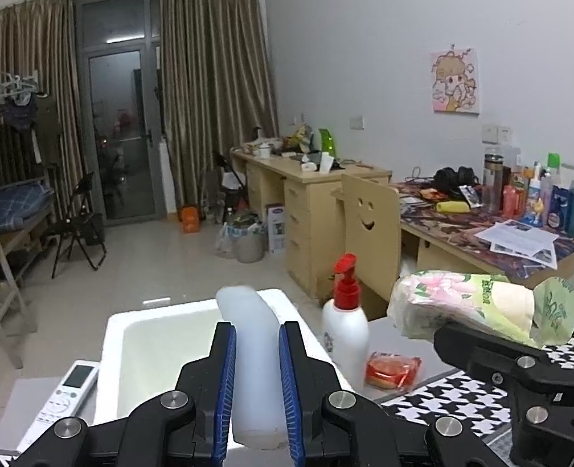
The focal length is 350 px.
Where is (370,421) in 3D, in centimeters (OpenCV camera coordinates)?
(2.0, 4.3, 7.1)

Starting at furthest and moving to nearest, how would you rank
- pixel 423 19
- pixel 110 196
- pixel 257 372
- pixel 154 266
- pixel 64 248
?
pixel 110 196 > pixel 64 248 > pixel 154 266 > pixel 423 19 > pixel 257 372

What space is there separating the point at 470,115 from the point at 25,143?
12.663ft

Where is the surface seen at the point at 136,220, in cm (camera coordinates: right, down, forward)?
(-171.5, -15.6, 374.9)

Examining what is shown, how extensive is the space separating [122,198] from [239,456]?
3942mm

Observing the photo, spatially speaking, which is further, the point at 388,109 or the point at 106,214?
the point at 106,214

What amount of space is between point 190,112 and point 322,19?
1.728 metres

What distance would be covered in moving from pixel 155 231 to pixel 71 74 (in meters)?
1.945

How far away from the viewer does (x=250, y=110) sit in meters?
3.675

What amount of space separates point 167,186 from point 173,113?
81.8cm

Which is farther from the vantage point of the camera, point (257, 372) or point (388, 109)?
point (388, 109)

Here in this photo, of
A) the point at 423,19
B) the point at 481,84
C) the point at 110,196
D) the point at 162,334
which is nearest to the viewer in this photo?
the point at 162,334

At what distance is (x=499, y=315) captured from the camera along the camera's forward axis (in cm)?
13.1

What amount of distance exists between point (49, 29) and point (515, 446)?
418.8 cm

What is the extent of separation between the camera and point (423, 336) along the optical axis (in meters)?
0.141

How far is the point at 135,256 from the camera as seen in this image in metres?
2.816

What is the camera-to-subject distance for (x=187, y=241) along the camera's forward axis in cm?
310.9

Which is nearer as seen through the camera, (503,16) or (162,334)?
(162,334)

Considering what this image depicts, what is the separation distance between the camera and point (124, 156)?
3.512 m

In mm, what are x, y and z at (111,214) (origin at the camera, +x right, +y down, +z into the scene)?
(-1988, -229, 3631)

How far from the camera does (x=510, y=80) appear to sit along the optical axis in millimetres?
1112

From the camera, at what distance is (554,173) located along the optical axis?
99.4 cm

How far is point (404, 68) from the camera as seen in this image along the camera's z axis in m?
1.711
